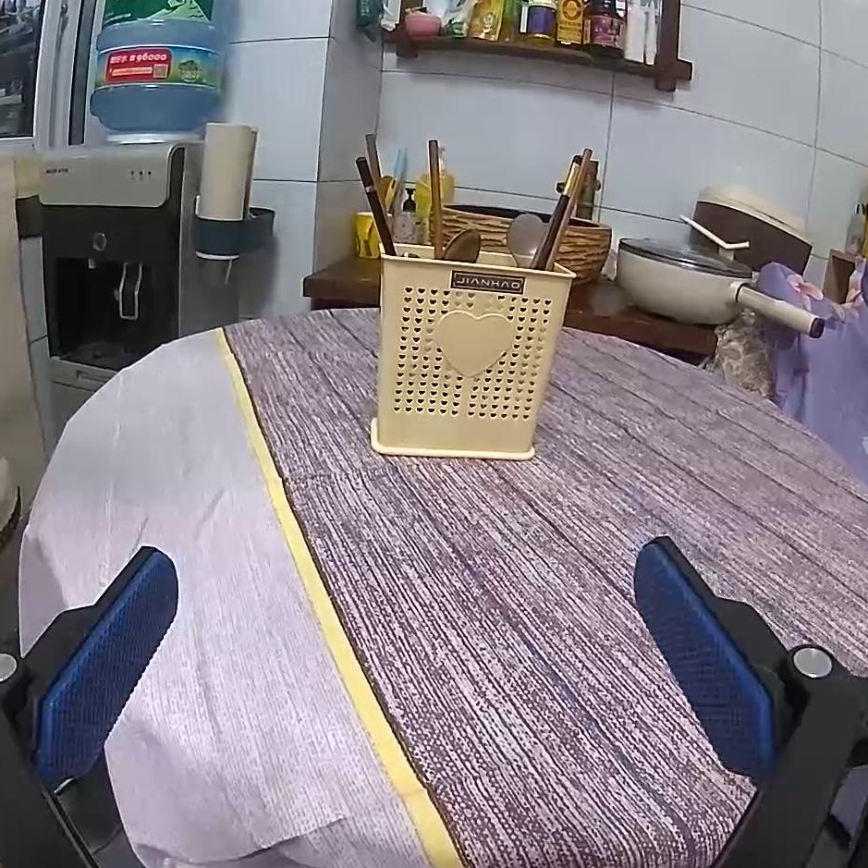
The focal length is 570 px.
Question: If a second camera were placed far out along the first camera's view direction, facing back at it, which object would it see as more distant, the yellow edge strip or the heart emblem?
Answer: The yellow edge strip

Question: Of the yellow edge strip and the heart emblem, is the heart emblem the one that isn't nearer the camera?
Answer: Yes

